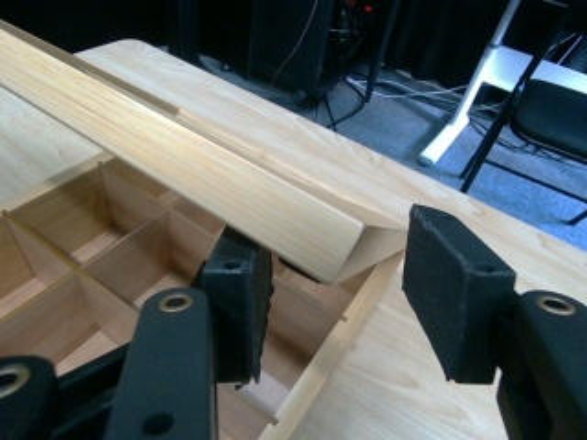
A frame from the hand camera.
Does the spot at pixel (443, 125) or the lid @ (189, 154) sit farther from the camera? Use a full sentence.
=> Ranking the spot at pixel (443, 125) and the lid @ (189, 154) by depth, the farther comes out as the spot at pixel (443, 125).
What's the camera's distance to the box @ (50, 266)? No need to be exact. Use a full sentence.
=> The depth of the box @ (50, 266) is 254 millimetres.
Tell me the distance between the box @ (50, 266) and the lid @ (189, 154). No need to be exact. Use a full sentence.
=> The straight-line distance between the box @ (50, 266) and the lid @ (189, 154) is 218 millimetres.
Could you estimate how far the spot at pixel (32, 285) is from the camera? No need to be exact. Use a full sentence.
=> The spot at pixel (32, 285) has a depth from the camera of 287 millimetres.
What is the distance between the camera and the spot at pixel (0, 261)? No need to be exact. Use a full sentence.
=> The camera is separated from the spot at pixel (0, 261) by 262 millimetres.
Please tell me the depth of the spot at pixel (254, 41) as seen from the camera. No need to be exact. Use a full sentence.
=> Looking through the camera, the spot at pixel (254, 41) is about 1597 millimetres away.
